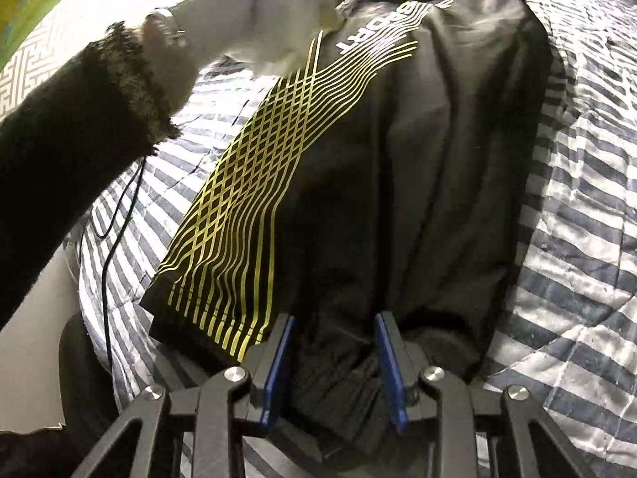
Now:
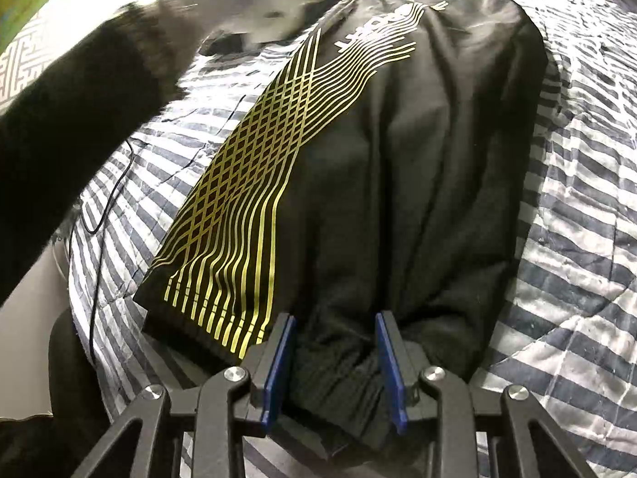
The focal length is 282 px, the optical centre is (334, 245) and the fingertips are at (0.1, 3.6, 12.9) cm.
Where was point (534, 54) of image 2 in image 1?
[538, 50]
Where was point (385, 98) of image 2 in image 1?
[385, 99]
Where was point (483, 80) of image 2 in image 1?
[485, 79]
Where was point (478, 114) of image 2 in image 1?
[480, 114]
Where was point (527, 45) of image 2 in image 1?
[531, 41]
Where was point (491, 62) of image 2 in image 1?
[493, 60]
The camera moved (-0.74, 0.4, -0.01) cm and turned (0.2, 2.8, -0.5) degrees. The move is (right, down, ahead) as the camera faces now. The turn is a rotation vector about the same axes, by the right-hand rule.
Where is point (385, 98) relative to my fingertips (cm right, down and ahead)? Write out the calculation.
Same point in image 1: (385, 99)
Lens distortion: noticeable, but triangulation still works here
Without the rotation = (385, 99) rotated by (-0.2, -2.8, 0.5) degrees = (372, 102)
Disparity in x = 372 - 385 = -13 px
Pixels from centre = 372 - 334 = 38 px
Depth = (focal length * move right - pixels from centre * move ahead) / disparity = (282 * (-0.74) - 38 * (-0.01)) / (-13) = (-208.68 - (-0.38)) / (-13) = -208.3 / (-13) = 16.0 cm
Right of the camera ≈ 3.3 cm
Down from the camera ≈ -9.3 cm
From the fingertips = (right, down, depth) - fingertips = (3.3, -9.3, 16.0) - (0.1, 3.6, 12.9) = (3.2, -12.9, 3.1) cm
Between the fingers? no
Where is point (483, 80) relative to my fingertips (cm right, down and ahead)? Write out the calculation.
Same point in image 1: (485, 79)
Lens distortion: too large to triangulate
Estimated depth ≈ 12.7 cm
Right of the camera ≈ 8.7 cm
Down from the camera ≈ -9.6 cm
From the fingertips = (right, down, depth) - fingertips = (8.7, -9.6, 12.7) - (0.1, 3.6, 12.9) = (8.6, -13.2, -0.2) cm
Between the fingers? no
